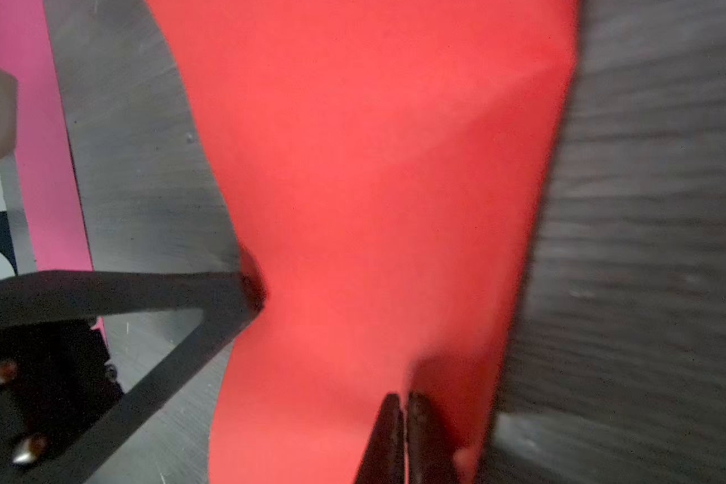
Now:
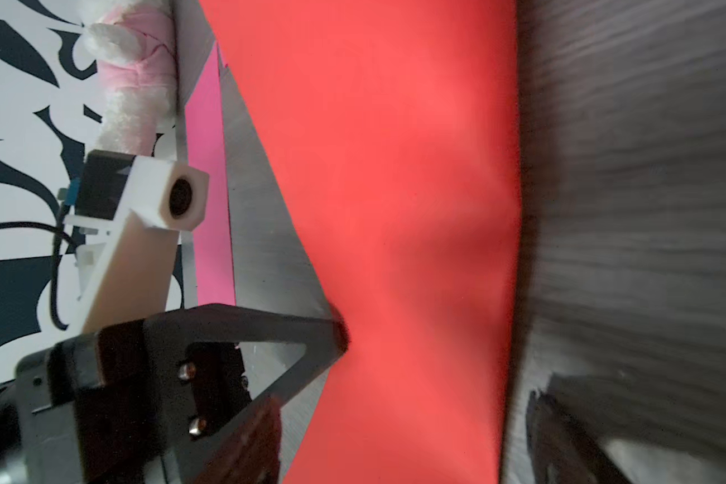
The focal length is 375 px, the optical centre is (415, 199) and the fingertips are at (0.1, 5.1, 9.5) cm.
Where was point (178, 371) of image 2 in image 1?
out of view
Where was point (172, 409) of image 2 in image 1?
out of view
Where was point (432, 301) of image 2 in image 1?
[406, 226]
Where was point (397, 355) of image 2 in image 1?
[347, 300]
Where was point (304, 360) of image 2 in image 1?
[201, 329]
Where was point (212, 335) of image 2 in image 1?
[40, 314]
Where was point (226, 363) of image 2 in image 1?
[76, 350]
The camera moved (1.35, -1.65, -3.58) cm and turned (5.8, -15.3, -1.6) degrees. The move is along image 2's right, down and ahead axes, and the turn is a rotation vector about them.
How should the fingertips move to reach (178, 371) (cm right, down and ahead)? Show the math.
Match in image 1: out of view, so can't triangulate
Estimated depth ≈ 15.6 cm
Right of the camera ≈ -9.9 cm
Down from the camera ≈ 6.7 cm
From the fingertips = (right, down, depth) - fingertips = (-9.9, 6.7, 15.6) - (0.1, 5.1, 9.5) = (-10.0, 1.6, 6.1) cm
Between the fingers? no
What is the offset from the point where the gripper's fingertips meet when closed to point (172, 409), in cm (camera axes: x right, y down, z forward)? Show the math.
Match in image 1: out of view, so can't triangulate
Estimated depth ≈ 15.4 cm
Right of the camera ≈ -10.0 cm
Down from the camera ≈ 8.1 cm
From the fingertips = (right, down, depth) - fingertips = (-10.0, 8.1, 15.4) - (0.1, 5.1, 9.5) = (-10.1, 3.0, 5.9) cm
Between the fingers? no
